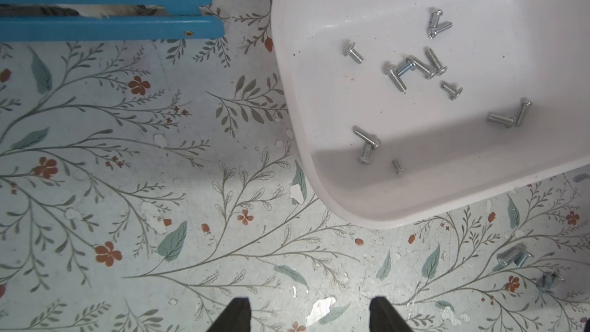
Prompt: What distance is the small silver screw at <351, 50> from the robot's fingertips?
1. 4 inches
2. 1 inch
3. 2 inches
4. 7 inches
Response: 4.

